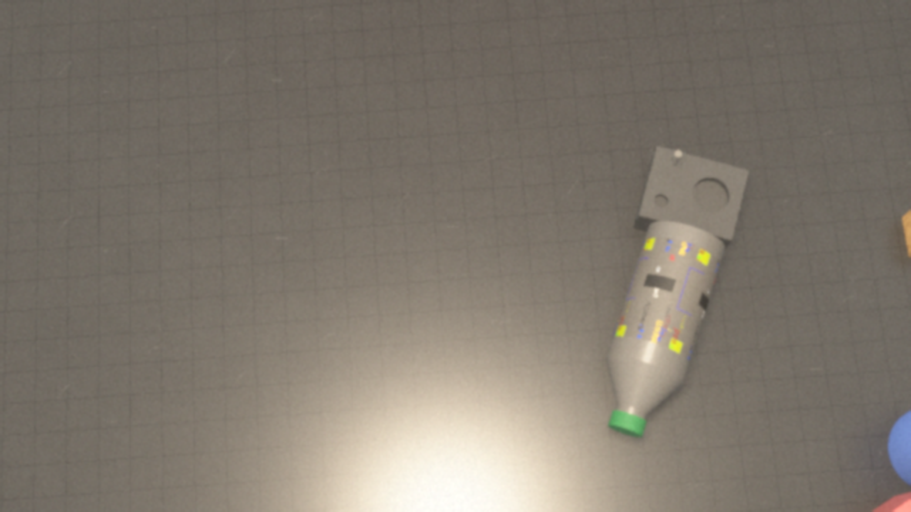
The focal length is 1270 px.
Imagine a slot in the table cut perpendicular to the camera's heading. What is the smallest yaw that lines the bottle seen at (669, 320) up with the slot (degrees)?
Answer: 70
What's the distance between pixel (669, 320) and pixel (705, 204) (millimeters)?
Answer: 126
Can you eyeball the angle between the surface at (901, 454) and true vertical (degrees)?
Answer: 2
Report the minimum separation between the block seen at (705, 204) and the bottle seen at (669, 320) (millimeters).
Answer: 5
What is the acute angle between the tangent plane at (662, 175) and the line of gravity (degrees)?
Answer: 90
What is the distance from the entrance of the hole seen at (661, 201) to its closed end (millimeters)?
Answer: 6
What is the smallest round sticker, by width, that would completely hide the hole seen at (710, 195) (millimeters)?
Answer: 32
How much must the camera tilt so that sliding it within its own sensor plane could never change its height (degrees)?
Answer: 15
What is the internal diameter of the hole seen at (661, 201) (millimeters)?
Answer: 13
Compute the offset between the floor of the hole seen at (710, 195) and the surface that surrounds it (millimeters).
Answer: 10
